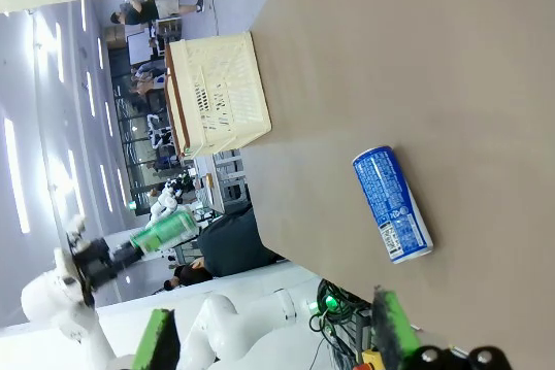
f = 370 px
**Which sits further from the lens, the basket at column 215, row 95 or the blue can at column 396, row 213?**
The basket is more distant.

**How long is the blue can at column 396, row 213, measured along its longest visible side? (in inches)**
5.2 inches or so.

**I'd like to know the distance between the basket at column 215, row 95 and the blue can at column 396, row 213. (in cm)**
~56.0 centimeters

